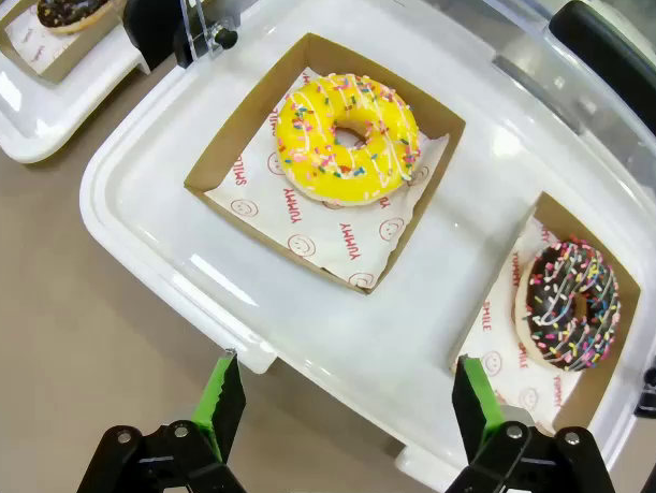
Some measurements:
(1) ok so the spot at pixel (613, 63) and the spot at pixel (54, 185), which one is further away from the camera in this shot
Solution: The spot at pixel (54, 185).
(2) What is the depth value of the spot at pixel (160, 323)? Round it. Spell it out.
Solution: Twenty-four centimetres.
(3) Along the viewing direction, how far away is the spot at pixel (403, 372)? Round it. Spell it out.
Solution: Twenty-four centimetres.
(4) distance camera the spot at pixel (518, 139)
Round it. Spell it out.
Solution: Twenty-nine centimetres.
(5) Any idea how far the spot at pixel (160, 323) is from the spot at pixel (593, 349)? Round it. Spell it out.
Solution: Thirty centimetres.
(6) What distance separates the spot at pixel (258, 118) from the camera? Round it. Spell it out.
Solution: Twenty-five centimetres.
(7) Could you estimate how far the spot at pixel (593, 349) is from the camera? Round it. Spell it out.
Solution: Twenty-two centimetres.
